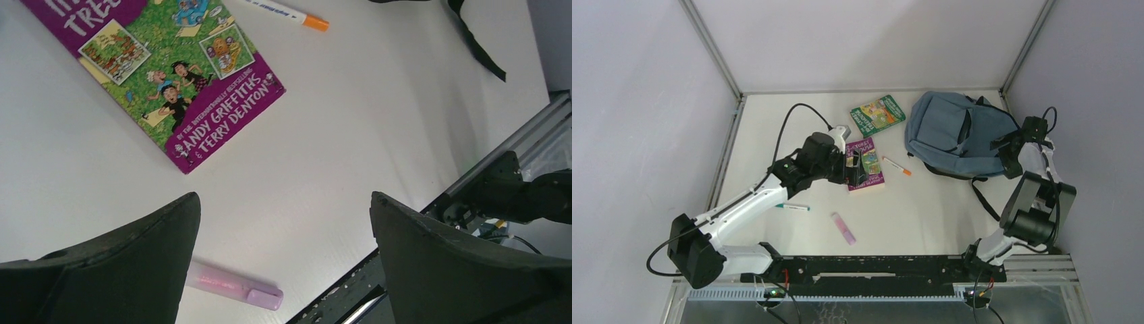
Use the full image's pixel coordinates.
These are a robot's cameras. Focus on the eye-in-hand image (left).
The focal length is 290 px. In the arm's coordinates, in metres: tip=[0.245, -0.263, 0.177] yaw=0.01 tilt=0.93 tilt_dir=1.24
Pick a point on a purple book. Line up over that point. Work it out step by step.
Purple book: pixel (168, 74)
Spot straight below the gripper: (220, 176)
Error right in the picture ≈ -0.050 m
Error up in the picture ≈ 0.095 m
Picture right, in the arm's axes = (cos(yaw), sin(yaw)) = (cos(0.01), sin(0.01)) = (1.000, 0.010)
Picture up, in the arm's axes = (-sin(yaw), cos(yaw)) = (-0.010, 1.000)
Move = error right × picture right + error up × picture up = -0.050 × (1.000, 0.010) + 0.095 × (-0.010, 1.000) = (-0.051, 0.095) m
New position = tip + move = (0.245, -0.263) + (-0.051, 0.095) = (0.194, -0.168) m
Length of the move = √((-0.051)² + 0.095²) = 0.108 m
Lined up before moving (within 0.02 m)? 0.108 ≥ 0.02, so no
